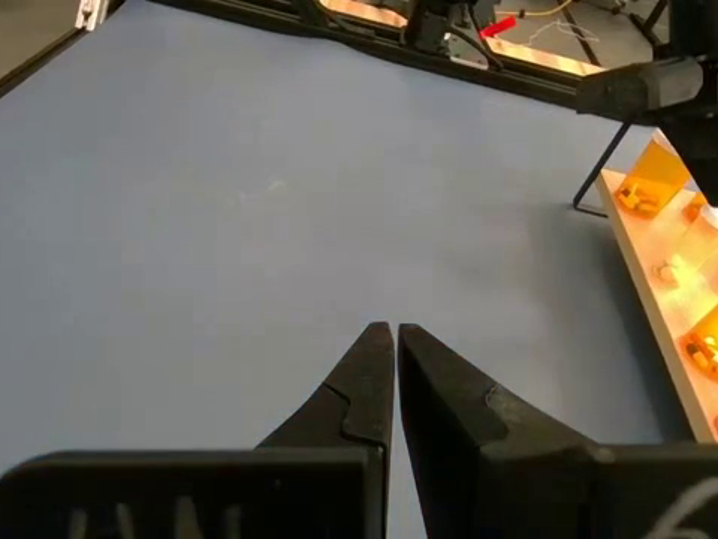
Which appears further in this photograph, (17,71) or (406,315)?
(17,71)

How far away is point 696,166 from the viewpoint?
306mm

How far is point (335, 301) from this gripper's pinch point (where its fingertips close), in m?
0.219

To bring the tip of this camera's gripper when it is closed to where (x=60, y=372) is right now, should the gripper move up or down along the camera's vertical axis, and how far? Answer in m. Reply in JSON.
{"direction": "down", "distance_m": 0.036}

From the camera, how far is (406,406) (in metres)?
0.095

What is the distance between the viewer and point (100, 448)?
0.768 ft

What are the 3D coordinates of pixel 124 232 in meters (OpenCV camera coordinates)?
(-0.159, -0.025, 0.330)

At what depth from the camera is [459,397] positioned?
0.071 metres

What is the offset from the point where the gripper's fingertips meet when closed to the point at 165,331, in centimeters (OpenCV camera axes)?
(-12.4, 1.8, 17.6)

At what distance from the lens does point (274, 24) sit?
595 mm

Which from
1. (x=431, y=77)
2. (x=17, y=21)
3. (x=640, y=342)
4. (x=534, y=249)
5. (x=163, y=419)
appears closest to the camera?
(x=163, y=419)

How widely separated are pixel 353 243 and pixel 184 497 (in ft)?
1.108

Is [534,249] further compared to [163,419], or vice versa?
[534,249]

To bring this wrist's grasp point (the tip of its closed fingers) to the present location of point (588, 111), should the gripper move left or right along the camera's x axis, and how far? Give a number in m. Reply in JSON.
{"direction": "right", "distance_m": 0.121}

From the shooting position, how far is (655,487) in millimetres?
35

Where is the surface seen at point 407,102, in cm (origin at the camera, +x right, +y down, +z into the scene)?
(5.4, -18.6, 54.3)

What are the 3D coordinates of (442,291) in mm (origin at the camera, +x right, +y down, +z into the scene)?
(60, 16, 354)

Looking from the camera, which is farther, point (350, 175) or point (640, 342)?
point (350, 175)

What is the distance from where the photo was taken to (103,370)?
261 millimetres

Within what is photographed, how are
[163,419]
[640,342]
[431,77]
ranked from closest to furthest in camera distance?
[163,419], [640,342], [431,77]

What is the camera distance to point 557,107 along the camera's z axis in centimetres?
62.3

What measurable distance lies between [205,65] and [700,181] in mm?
457

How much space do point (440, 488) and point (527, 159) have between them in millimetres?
488

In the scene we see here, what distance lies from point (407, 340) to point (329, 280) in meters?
0.245

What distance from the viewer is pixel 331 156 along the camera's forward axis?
0.442 meters

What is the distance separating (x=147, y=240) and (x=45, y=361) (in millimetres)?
103

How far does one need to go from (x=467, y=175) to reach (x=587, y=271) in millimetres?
140
